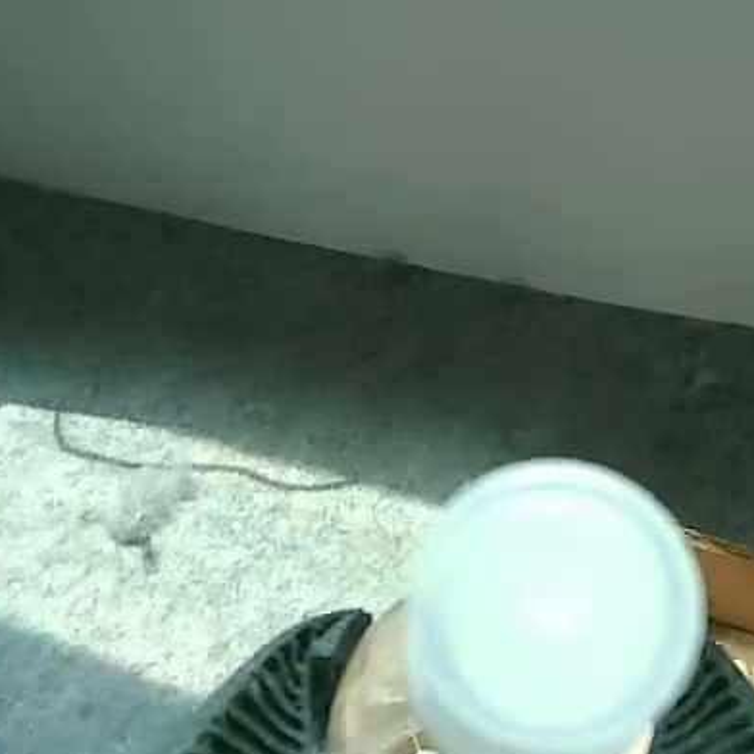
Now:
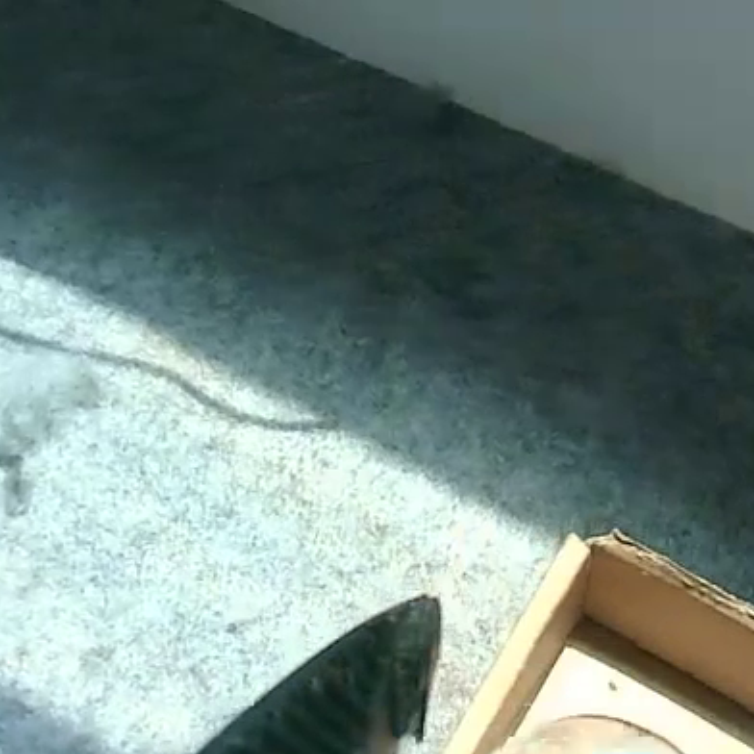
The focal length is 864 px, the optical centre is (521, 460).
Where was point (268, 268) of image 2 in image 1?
[296, 392]
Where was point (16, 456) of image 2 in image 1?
[146, 537]
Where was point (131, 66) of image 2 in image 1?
[184, 285]
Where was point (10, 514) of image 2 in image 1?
[148, 573]
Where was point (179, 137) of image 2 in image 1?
[224, 323]
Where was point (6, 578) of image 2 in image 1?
[151, 611]
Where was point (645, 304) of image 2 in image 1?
[559, 366]
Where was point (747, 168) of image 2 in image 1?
[609, 263]
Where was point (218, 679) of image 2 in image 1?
hidden
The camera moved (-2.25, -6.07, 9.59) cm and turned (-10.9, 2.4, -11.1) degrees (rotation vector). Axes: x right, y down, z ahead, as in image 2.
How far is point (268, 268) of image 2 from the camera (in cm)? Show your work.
In image 1: (296, 392)
Lens distortion: small
With the camera's turn undone = (296, 392) rotated by (10.9, -2.4, 11.1) degrees = (282, 172)
Parallax in y = 172 − 268 = -96 px
Pixels from centre = 172 − 460 = -288 px
Depth = (focal length × move down − pixels from centre × move ahead) / parallax = (864 × (-6.07) − (-288) × 9.59) / (-96) = (-5244.48 − (-2761.92)) / (-96) = -2482.56 / (-96) = 25.9 cm
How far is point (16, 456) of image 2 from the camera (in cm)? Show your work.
In image 1: (146, 537)
Lens distortion: small
With the camera's turn undone = (146, 537) rotated by (10.9, -2.4, 11.1) degrees = (107, 293)
Parallax in y = 293 − 456 = -163 px
Pixels from centre = 293 − 460 = -167 px
Depth = (focal length × move down − pixels from centre × move ahead) / parallax = (864 × (-6.07) − (-167) × 9.59) / (-163) = (-5244.48 − (-1601.53)) / (-163) = -3642.95 / (-163) = 22.3 cm
